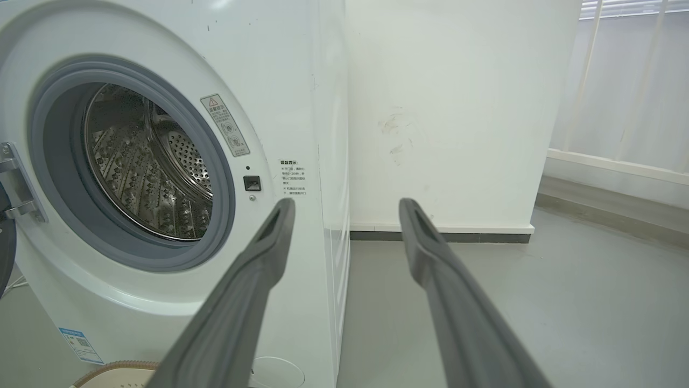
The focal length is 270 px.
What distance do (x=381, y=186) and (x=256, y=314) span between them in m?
0.94

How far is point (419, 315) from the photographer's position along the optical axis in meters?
0.73

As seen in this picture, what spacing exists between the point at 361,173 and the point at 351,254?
309 millimetres

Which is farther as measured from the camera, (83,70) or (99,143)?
(99,143)

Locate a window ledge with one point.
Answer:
(613, 167)

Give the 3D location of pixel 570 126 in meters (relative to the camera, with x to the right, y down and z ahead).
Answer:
(1.149, -0.325, 1.305)

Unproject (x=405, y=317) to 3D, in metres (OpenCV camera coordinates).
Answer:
(0.172, 0.349, 0.729)

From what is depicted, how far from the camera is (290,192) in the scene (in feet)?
1.14

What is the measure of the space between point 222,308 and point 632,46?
1737 mm

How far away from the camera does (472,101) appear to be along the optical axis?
847mm

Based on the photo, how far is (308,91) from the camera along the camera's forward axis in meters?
0.30

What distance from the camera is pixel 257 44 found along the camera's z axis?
28.4cm

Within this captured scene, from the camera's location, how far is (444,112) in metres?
0.87

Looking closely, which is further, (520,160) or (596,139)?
(596,139)

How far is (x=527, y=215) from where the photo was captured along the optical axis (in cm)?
96.5

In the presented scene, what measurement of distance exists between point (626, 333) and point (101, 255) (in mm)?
1194

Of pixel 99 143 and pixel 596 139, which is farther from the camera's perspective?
pixel 596 139

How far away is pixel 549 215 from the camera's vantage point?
46.88 inches
